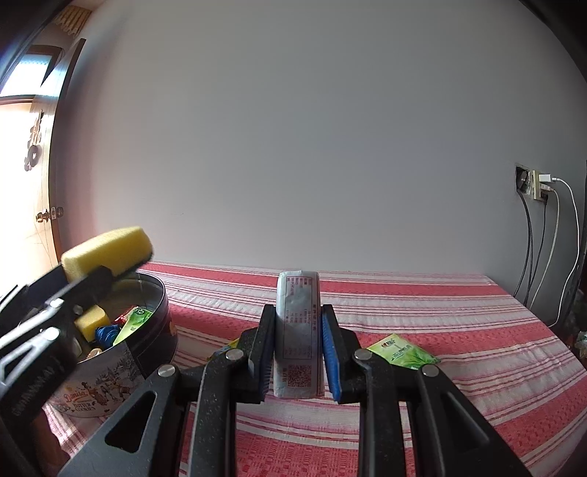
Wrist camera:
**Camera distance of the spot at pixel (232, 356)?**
About 78 millimetres.

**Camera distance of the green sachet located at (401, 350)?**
About 210 millimetres.

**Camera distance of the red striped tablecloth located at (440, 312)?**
About 322 millimetres.

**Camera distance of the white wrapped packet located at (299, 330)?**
About 109 millimetres.

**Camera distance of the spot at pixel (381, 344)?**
About 224 millimetres.

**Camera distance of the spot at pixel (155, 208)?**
About 491 millimetres.

